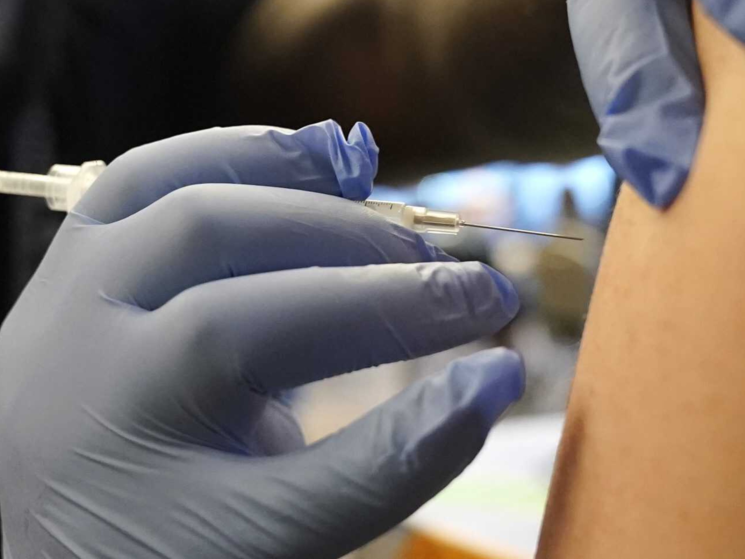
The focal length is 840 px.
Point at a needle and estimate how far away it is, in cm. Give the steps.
Position in the image: (517, 230)
Opposite edges: (458, 222), (583, 239)
Span in pixels = √((583 − 458)² + (239 − 222)²) = 126 px
Actual span ≈ 2.3 cm
Distance = focal length × actual span ÷ span in pixels = 840 × 2.3 ÷ 126 = 15.3 cm
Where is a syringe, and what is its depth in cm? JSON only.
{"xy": [84, 177], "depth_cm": 18.5}
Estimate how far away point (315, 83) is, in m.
0.252
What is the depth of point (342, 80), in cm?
24.7
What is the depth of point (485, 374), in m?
0.136
